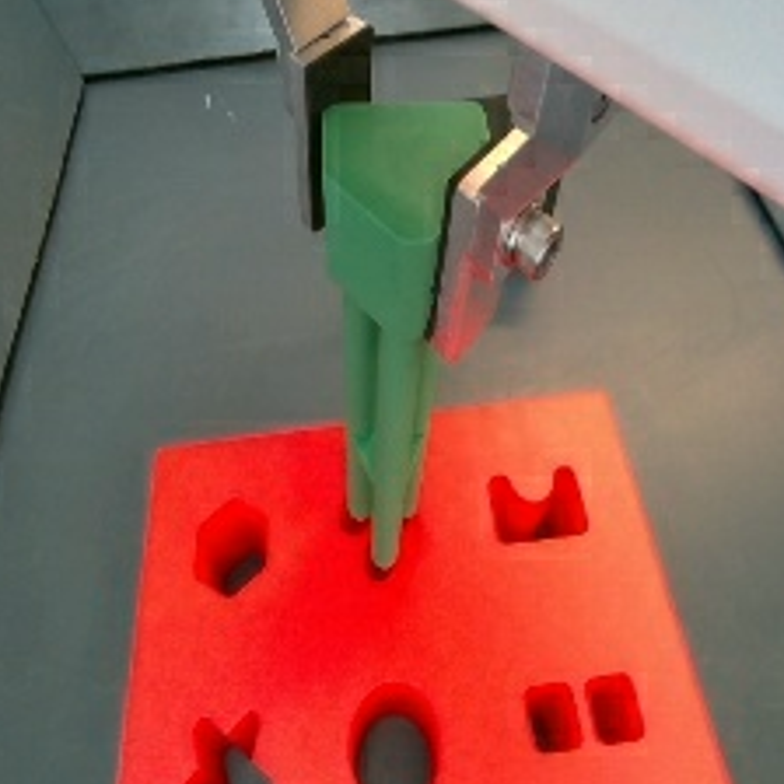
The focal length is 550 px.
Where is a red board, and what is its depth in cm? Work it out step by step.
Location: (540, 652)
Edges: (141, 603), (670, 603)
Apparent size = 670 - 141 = 529 px
Actual size ~ 22.6 cm
Depth = focal length * actual size / apparent size = 550 * 22.6 / 529 = 23.5 cm
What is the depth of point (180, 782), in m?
0.207
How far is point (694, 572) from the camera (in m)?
0.282
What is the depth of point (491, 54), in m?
0.500
